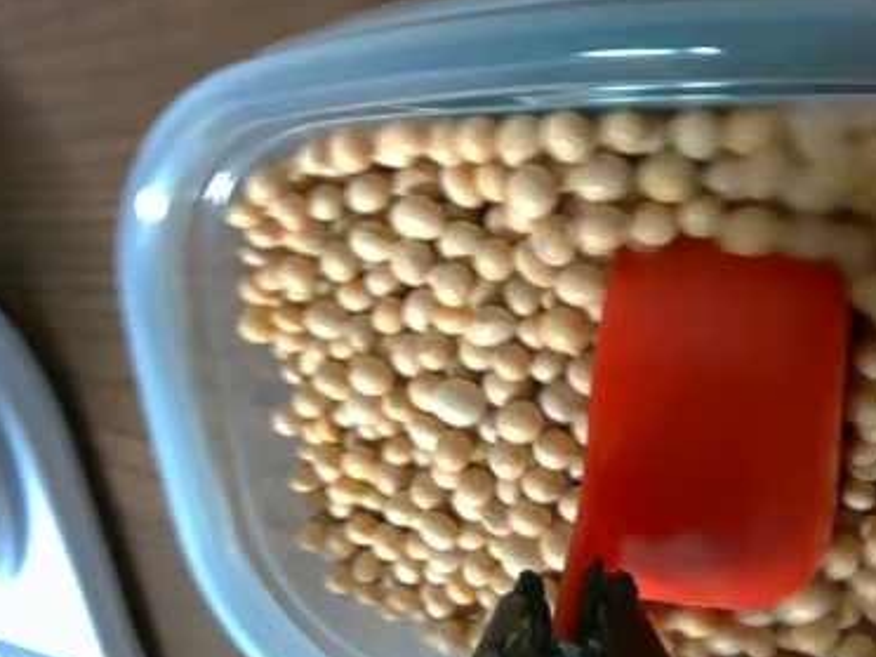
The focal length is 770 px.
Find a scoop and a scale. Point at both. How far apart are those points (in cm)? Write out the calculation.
Scoop: at (709, 476), depth ≈ 9.9 cm
Scale: at (29, 655), depth ≈ 29.5 cm
Difference across the image ≈ 24.3 cm
Depth difference = 29.5 − 9.9 = 19.6 cm
Distance = √(difference across the image² + depth difference²) = √(24.3² + 19.6²) = 31.2 cm
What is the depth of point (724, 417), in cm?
9.8
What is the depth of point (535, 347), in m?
0.118
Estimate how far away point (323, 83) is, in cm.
9.6
